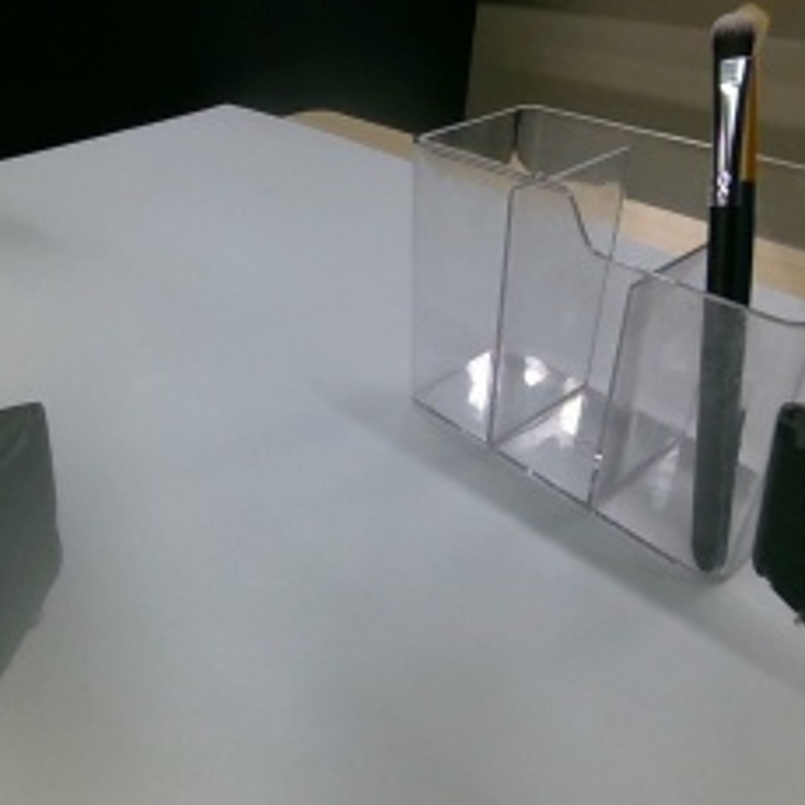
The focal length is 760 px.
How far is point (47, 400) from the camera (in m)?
0.301
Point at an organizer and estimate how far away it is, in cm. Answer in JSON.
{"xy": [610, 376], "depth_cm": 20.9}
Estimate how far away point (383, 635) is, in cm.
20.3
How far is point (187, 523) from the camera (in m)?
0.241
